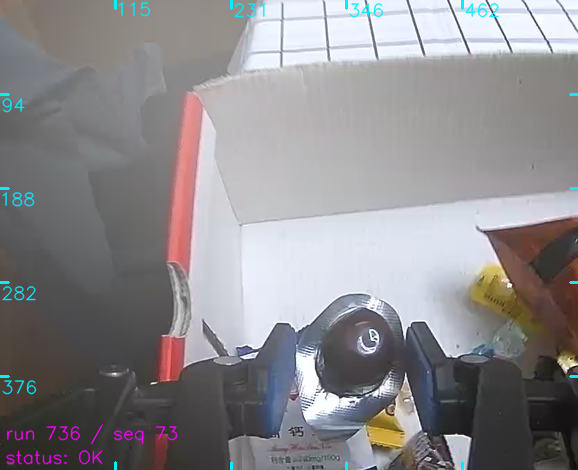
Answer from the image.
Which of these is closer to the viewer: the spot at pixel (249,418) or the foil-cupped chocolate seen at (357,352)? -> The nearer one is the spot at pixel (249,418).
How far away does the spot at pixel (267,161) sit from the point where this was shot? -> Maybe 10.8 in.
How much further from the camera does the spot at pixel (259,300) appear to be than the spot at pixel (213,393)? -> 7.8 in, approximately.
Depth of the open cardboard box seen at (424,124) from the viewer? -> 10.1 in from the camera.
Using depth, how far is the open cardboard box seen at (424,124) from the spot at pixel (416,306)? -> About 3.8 in apart.
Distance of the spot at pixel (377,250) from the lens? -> The spot at pixel (377,250) sits about 11.7 in away.
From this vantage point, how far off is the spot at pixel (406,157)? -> Looks like 10.8 in.
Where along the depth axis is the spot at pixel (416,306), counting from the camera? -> Depth: 10.8 in.
